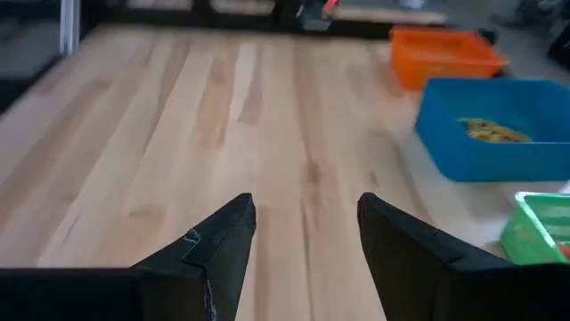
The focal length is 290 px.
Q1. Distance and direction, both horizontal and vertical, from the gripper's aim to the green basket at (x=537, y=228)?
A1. Right: 19 cm / down: 7 cm

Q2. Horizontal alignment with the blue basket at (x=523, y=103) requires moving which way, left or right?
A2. Right

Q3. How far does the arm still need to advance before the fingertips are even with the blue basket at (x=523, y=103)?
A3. 30 cm

